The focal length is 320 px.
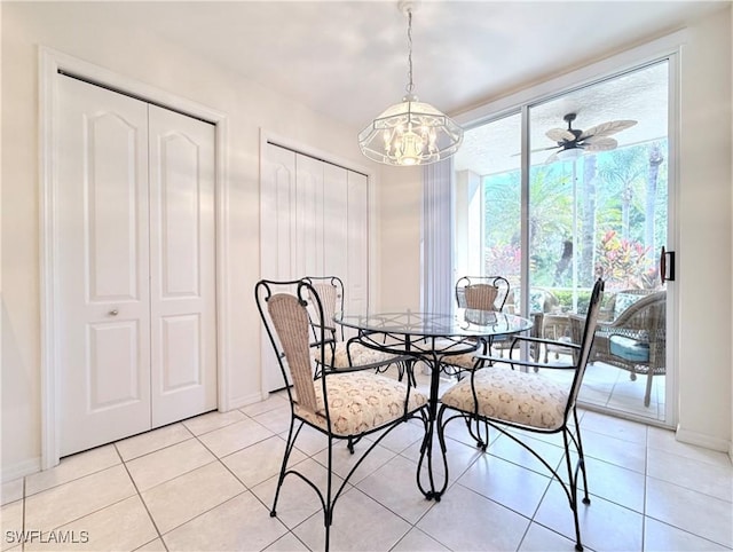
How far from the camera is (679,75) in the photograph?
2.07 meters

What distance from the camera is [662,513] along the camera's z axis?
140cm

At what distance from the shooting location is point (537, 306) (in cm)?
277

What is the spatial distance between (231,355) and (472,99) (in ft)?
10.3

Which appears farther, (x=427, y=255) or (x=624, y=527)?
(x=427, y=255)

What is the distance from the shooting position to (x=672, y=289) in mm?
2111

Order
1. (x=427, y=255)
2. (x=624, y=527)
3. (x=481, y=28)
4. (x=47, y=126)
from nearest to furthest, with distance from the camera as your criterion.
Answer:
(x=624, y=527)
(x=47, y=126)
(x=481, y=28)
(x=427, y=255)

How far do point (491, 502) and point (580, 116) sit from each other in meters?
2.86

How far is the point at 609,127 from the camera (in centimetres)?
232

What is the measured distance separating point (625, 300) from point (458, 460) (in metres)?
1.77

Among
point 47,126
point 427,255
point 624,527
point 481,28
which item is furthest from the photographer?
point 427,255

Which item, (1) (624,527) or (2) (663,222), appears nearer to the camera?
(1) (624,527)

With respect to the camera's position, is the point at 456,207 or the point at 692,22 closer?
the point at 692,22

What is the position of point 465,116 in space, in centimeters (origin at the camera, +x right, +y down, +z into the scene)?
(98, -158, 312)

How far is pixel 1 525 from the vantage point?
135 cm

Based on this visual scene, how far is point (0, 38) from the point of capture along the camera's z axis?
1628mm

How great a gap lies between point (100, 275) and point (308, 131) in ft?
6.87

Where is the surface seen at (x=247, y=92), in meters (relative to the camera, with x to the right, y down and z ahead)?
(-0.98, -1.52, 2.60)

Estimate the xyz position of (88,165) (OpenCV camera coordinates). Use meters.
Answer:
(-1.67, -0.66, 1.90)

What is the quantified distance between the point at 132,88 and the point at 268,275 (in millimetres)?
1540

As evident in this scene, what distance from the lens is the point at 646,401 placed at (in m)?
2.27

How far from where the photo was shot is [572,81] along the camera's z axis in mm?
2498

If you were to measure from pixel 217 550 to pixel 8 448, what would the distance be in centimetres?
135
